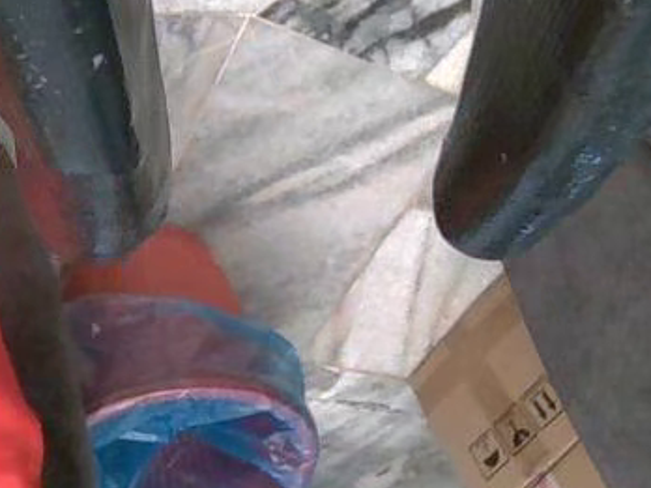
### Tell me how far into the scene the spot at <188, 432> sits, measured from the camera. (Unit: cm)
Approx. 80 cm

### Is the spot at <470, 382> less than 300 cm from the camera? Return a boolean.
True

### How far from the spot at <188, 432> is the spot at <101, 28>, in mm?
Approx. 786 mm

